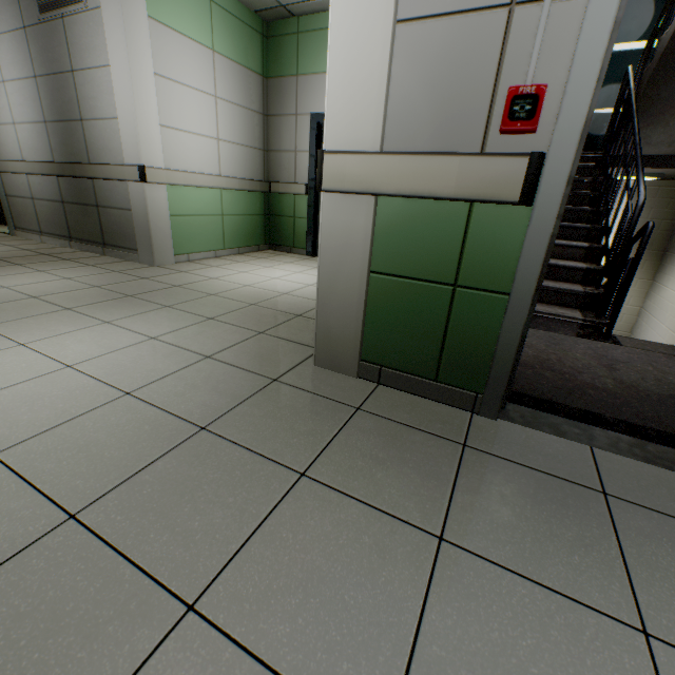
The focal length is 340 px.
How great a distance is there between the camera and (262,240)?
601 centimetres

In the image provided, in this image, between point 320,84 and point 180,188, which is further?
point 320,84

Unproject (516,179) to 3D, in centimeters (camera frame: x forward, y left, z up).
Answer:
(129, -68, 60)

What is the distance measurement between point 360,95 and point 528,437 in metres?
1.69

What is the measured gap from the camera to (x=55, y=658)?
28.1 inches

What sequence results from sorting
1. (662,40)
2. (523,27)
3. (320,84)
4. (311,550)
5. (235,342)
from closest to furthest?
1. (311,550)
2. (523,27)
3. (235,342)
4. (662,40)
5. (320,84)

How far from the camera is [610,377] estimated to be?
218 centimetres

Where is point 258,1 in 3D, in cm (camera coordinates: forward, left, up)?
(446, 104, 444)

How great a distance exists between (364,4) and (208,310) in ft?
7.26

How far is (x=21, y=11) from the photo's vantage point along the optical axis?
4.00 m

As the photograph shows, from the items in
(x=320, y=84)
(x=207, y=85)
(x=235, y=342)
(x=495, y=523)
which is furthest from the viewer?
(x=320, y=84)

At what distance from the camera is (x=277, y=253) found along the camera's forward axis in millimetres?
5895

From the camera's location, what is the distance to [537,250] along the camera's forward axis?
1.35 m

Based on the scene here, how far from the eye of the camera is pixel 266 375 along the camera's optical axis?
6.20 ft

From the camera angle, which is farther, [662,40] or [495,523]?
[662,40]

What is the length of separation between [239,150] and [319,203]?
1.41 m

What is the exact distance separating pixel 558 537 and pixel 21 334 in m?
3.00

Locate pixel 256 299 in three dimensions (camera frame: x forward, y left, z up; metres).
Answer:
(3.26, 0.78, 0.37)

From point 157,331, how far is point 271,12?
5.07 m

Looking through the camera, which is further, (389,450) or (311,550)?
(389,450)

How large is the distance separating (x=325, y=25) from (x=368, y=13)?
446 cm

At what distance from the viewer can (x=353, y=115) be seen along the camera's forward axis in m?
1.50

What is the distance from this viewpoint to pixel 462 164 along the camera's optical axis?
4.43ft
